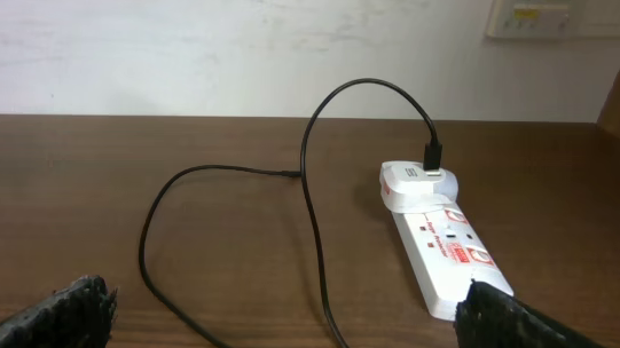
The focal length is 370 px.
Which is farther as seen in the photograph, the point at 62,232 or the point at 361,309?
the point at 62,232

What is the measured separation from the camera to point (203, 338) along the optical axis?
27.3cm

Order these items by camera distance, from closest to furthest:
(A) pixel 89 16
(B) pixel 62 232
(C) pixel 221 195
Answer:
(B) pixel 62 232 → (C) pixel 221 195 → (A) pixel 89 16

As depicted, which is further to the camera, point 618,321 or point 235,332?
point 618,321

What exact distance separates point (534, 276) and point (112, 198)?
435mm

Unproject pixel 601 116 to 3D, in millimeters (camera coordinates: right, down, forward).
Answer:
(505, -101, 667)

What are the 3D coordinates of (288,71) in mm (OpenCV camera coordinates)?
(-35, -164, 588)

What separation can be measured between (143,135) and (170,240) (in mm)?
252

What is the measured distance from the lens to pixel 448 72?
60.8 centimetres

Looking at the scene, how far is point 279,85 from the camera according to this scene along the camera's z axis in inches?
23.58

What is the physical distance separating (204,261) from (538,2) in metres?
0.579

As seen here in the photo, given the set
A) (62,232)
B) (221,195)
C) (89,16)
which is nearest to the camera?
(62,232)

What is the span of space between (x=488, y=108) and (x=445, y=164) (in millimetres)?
199

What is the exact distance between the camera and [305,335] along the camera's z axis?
0.281 m

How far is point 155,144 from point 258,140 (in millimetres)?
149

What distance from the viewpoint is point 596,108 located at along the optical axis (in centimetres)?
66.2

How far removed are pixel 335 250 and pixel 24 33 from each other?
562 mm

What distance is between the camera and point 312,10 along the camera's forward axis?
1.782 feet

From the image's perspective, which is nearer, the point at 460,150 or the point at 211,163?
the point at 211,163

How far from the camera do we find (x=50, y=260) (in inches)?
12.82

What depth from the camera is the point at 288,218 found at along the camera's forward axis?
0.398 meters

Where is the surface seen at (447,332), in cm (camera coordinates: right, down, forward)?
(10.4, 12.1, 29.2)

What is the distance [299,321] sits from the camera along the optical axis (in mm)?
291
